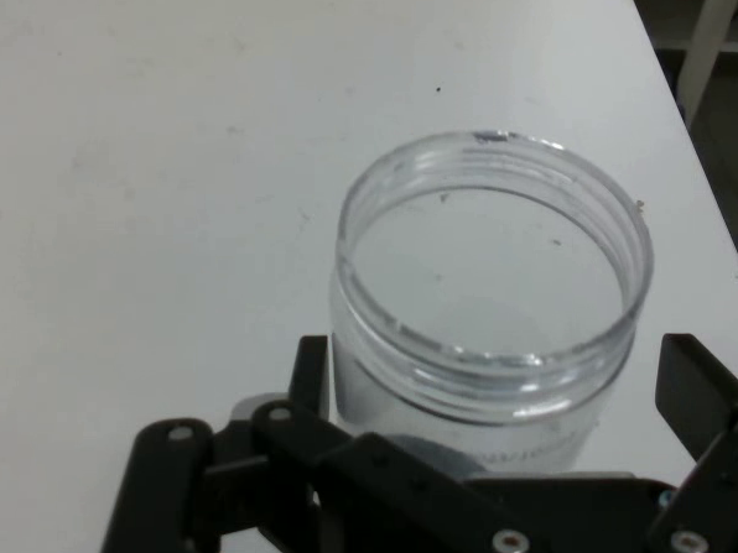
Input: Give me the direct distance from the surface at (685, 233) to the surface at (318, 15). Use cm. Round it. Write numbers in words.
Output: twenty-seven centimetres
Input: Tell me the distance from the viewpoint to the surface at (318, 15). Use cm. Round it. Write numbers in words.
Output: fifty centimetres
Input: Which is farther from the spot the photo was taken from, the surface at (21, 486) or the surface at (105, 15)?
Output: the surface at (105, 15)
Input: How far is the surface at (280, 128) from where the picture was taken in cm? Round it. Write numbers in words.
Output: forty-three centimetres
Input: Depth estimate for the surface at (276, 16), please. Use cm. Round it. Write numbers in words.
Output: fifty centimetres
Input: How far back from the lens is the surface at (685, 233) in cm? Round it. Write numbers in words.
Output: thirty-eight centimetres
Input: Let me know the depth of the surface at (687, 229). Use cm. Round it. Write numbers in words.
Output: thirty-nine centimetres
